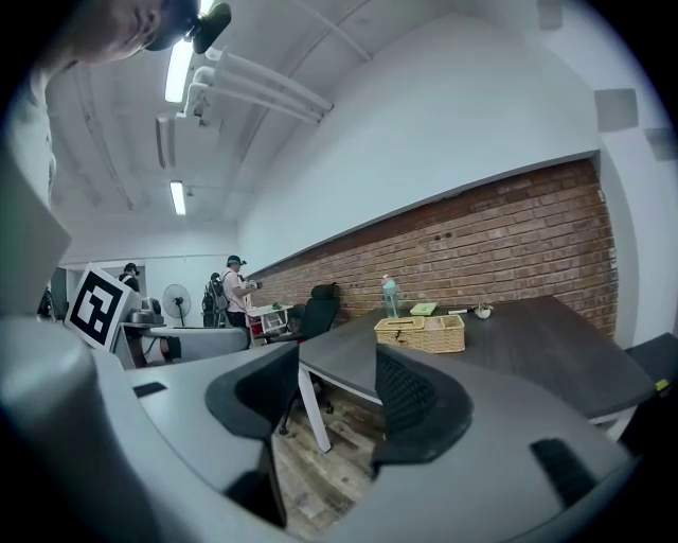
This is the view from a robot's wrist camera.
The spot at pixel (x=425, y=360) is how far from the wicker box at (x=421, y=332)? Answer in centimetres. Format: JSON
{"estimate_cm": 50.8}

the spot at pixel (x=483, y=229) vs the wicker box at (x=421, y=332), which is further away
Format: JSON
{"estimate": "spot at pixel (x=483, y=229)"}

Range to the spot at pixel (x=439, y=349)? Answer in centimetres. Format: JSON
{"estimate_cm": 45.3}

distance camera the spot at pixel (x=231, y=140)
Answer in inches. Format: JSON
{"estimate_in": 67.3}

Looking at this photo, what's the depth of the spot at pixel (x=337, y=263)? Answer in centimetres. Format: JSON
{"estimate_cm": 158.3}

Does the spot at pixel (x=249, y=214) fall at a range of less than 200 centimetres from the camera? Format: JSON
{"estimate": false}

